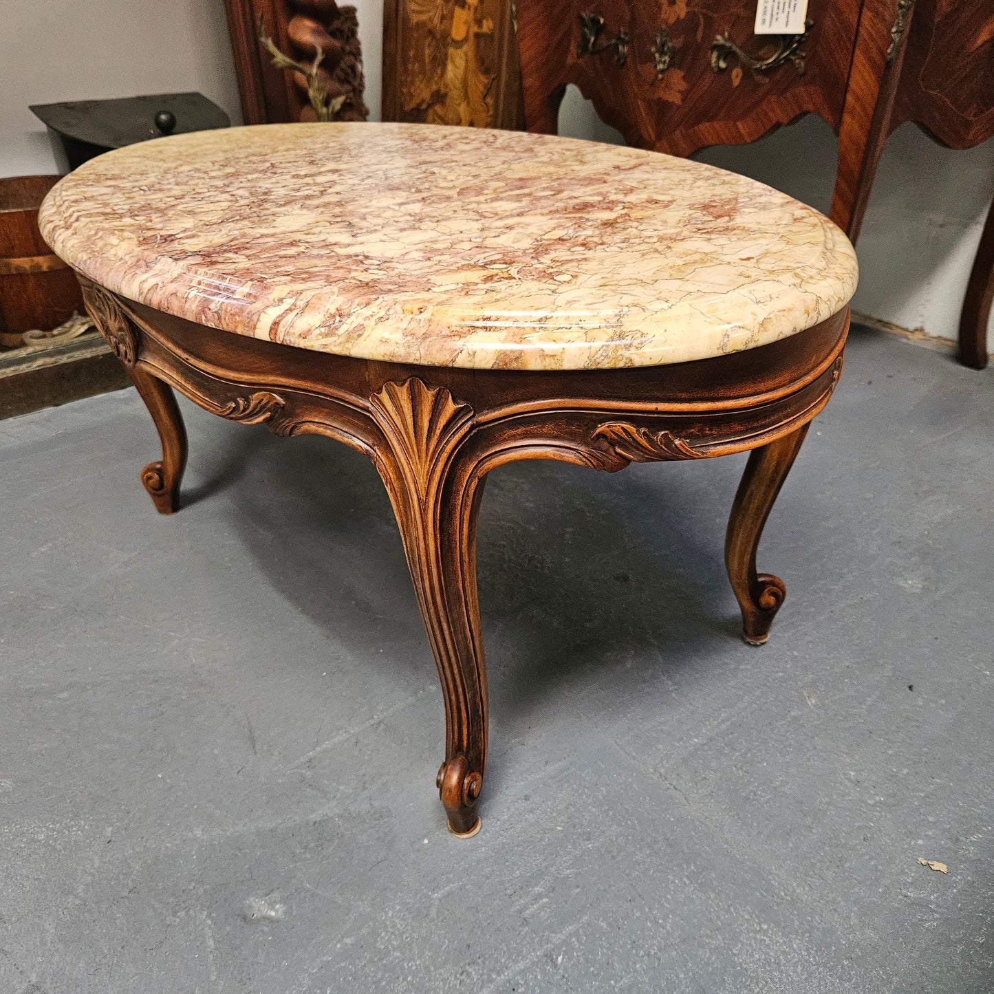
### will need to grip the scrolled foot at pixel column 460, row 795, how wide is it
0.03m

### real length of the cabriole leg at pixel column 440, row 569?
0.39m

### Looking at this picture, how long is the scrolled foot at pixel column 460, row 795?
0.08m

